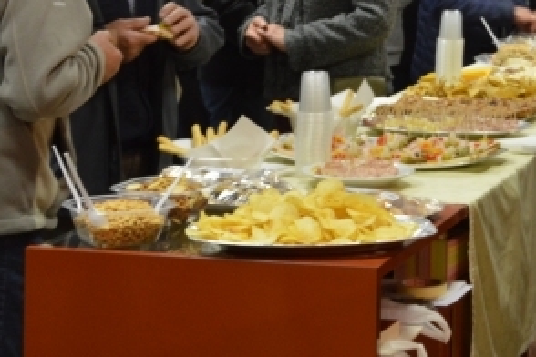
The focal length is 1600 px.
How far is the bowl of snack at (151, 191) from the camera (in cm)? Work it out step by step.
Edge pixels: (111, 188), (207, 202)
Real size ≈ 19.7 cm
Size in pixels = √((207 - 111)² + (202 - 188)²) = 97 px
Distance from the camera = focal length · real size / size in pixels = 1600 · 19.7 / 97 = 324.9 cm
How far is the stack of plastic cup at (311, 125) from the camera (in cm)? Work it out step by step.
Edge pixels: (313, 70), (313, 166)
Real size ≈ 22.3 cm
Size in pixels = 166 - 70 = 96 px
Distance from the camera = focal length · real size / size in pixels = 1600 · 22.3 / 96 = 371.7 cm
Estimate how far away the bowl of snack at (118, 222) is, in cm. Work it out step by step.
Edge pixels: (72, 219), (165, 219)
Real size ≈ 17.6 cm
Size in pixels = 165 - 72 = 93 px
Distance from the camera = focal length · real size / size in pixels = 1600 · 17.6 / 93 = 302.8 cm
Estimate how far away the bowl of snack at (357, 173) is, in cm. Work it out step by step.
Edge pixels: (300, 169), (414, 169)
Real size ≈ 25.8 cm
Size in pixels = 414 - 300 = 114 px
Distance from the camera = focal length · real size / size in pixels = 1600 · 25.8 / 114 = 362.1 cm
